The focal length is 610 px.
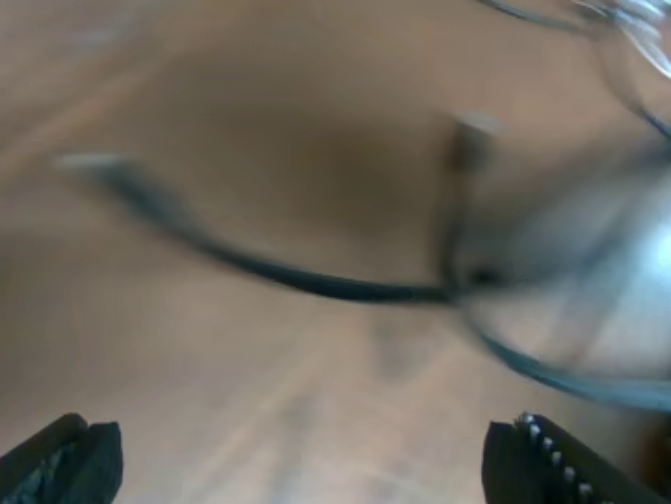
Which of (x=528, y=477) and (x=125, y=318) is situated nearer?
(x=528, y=477)

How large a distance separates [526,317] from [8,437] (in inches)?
11.63

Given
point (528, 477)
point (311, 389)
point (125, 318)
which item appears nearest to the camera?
point (528, 477)

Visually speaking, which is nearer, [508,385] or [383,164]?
[508,385]

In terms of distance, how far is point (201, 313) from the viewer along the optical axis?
309mm

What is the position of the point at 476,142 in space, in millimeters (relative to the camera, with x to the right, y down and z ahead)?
(99, -78, 431)

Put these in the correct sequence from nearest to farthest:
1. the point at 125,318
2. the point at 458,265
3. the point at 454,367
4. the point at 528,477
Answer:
the point at 528,477, the point at 125,318, the point at 454,367, the point at 458,265

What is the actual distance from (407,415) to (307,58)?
0.238 meters

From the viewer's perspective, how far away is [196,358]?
0.981 ft

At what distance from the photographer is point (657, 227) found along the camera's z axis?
0.468m

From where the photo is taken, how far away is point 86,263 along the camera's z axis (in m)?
0.296

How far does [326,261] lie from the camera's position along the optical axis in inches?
13.71

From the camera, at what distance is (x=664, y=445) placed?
1.272 feet

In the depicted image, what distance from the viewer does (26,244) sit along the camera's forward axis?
0.948ft

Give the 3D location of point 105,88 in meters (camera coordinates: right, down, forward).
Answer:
(-0.133, -0.094, 0.338)

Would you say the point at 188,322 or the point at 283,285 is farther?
the point at 283,285

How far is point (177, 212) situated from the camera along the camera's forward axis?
32.5 cm

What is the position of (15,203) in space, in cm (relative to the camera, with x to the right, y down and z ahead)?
(-16.1, -2.4, 29.4)

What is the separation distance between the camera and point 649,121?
1.695ft

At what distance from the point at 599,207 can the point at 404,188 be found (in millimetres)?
162

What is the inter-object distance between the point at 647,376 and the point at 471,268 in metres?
0.139

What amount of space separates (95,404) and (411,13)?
1.170ft

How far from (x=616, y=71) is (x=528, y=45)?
0.091 m
